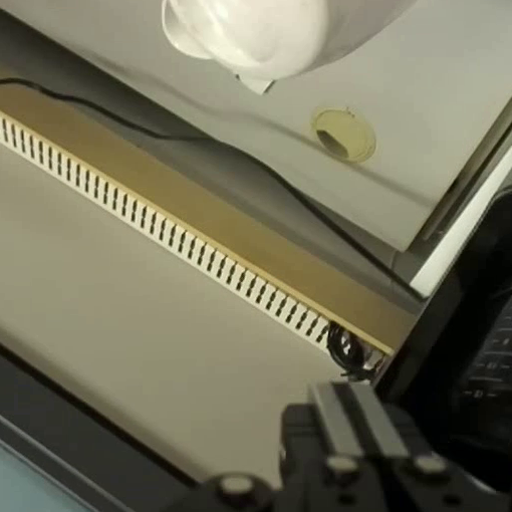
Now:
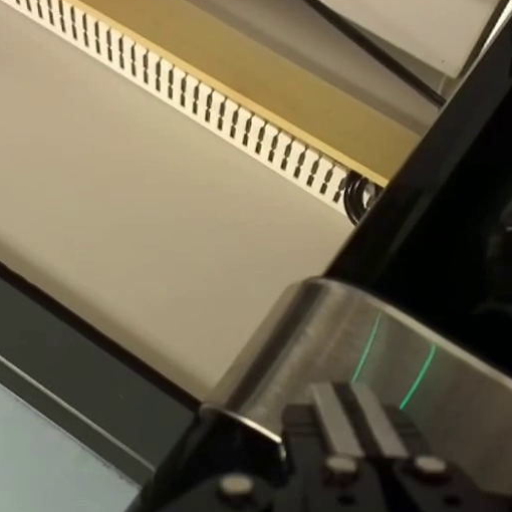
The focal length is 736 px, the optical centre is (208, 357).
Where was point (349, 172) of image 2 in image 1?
[331, 322]
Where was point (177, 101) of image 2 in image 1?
[190, 258]
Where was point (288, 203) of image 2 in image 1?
[278, 339]
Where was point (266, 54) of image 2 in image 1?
[261, 228]
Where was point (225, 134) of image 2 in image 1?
[227, 284]
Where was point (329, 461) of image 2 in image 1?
on the gripper
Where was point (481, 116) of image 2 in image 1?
[443, 319]
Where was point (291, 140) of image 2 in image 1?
[282, 293]
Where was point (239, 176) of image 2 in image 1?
[235, 314]
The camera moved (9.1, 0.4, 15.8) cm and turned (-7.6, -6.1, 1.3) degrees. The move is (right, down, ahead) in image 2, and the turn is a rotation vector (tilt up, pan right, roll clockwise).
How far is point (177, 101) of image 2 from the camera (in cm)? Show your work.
Match in image 1: (190, 258)
Lens distortion: small
Corrected for the turn = (190, 258) rotated by (7.6, 6.1, -1.3) degrees = (266, 155)
Parallax in x = 266 - 177 = 89 px
Pixels from centre = 266 - 208 = 58 px
Depth = (focal length * move right - pixels from centre * move ahead) / parallax = (736 * 9.1 - 58 * 15.8) / 89 = (6697.6 - 916.4) / 89 = 5781.2 / 89 = 65.0 cm
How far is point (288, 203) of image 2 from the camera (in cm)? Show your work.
Match in image 1: (278, 339)
Lens distortion: small
Corrected for the turn = (278, 339) rotated by (7.6, 6.1, -1.3) degrees = (358, 237)
Parallax in x = 358 - 288 = 70 px
Pixels from centre = 358 - 208 = 150 px
Depth = (focal length * move right - pixels from centre * move ahead) / parallax = (736 * 9.1 - 150 * 15.8) / 70 = (6697.6 - 2370) / 70 = 4327.6 / 70 = 61.8 cm
